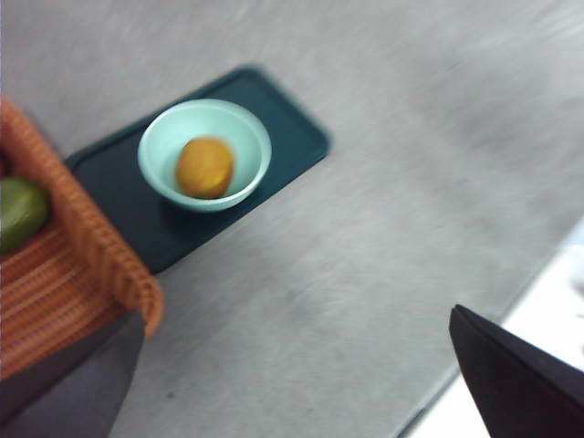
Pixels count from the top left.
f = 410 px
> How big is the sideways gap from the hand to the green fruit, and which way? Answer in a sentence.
Measured left/right from the fingertips, the green fruit sits 23.8 cm left.
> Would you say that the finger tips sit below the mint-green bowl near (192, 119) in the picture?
Yes.
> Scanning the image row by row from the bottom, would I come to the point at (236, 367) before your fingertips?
Yes.
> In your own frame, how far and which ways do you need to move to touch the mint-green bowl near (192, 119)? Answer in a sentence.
Relative to the jaws and in their own frame, the mint-green bowl is 11.6 cm left, 1.6 cm up and 35.1 cm forward.
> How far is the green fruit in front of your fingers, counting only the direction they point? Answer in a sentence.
Along the tool axis, the green fruit sits beyond the tool tip by 23.6 cm.
